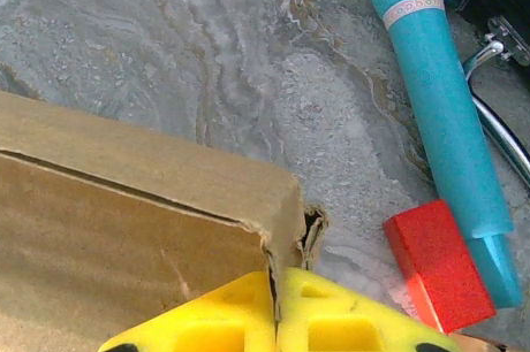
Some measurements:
In pixel coordinates with the origin at the top-left and y increasing downward, which has the smaller y value: the teal tube or the red block seen at x=437, y=266? Answer in JSON.
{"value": "the teal tube"}
If y increases upward from the bottom of the image, is the y of the red block seen at x=437, y=266 minus the y of the teal tube positive or negative? Answer in JSON.
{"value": "negative"}
Of the two upright gridlines in a rule-of-thirds overlay, which one, right or left, is closer to the teal tube? Answer in JSON.
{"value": "right"}
